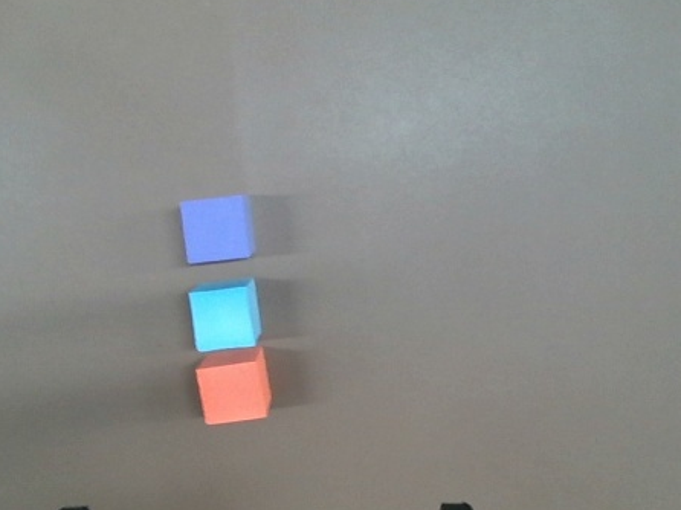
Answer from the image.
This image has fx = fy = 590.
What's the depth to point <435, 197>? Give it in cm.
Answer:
It's 62.7 cm away.
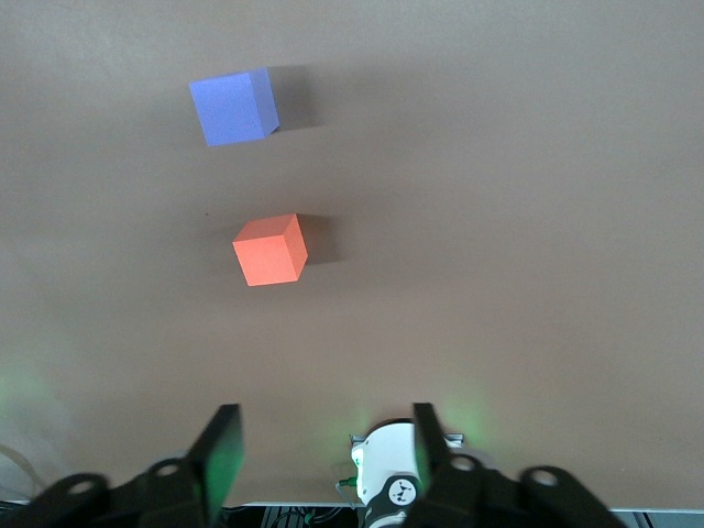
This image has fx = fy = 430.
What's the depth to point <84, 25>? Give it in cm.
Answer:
It's 43.3 cm away.
